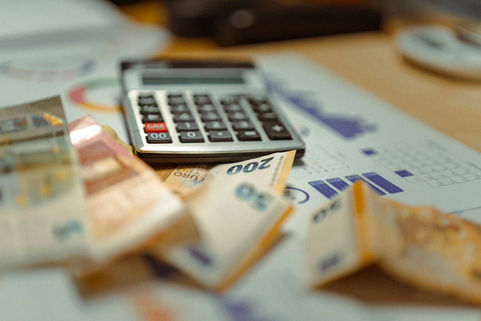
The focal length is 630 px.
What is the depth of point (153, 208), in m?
0.30
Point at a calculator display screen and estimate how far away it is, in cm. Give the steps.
Position in the image: (191, 80)
Edge pixels: (142, 80), (243, 81)
Span in pixels = √((243 − 142)² + (81 − 80)²) = 101 px
Real span ≈ 7.3 cm
Depth = focal length × real span / span in pixels = 630 × 7.3 / 101 = 45.5 cm
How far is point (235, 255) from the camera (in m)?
0.29
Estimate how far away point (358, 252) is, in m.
0.28
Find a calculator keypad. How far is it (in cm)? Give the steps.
Position in the image: (209, 118)
Edge pixels: (140, 116), (284, 126)
Span in pixels = √((284 − 140)² + (126 − 116)²) = 144 px
Real span ≈ 8.9 cm
Depth = focal length × real span / span in pixels = 630 × 8.9 / 144 = 38.9 cm
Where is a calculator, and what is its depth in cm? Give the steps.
Position in the image: (202, 112)
Edge pixels: (122, 98), (298, 134)
Span in pixels = √((298 − 122)² + (134 − 98)²) = 180 px
Real span ≈ 11.3 cm
Depth = focal length × real span / span in pixels = 630 × 11.3 / 180 = 39.5 cm
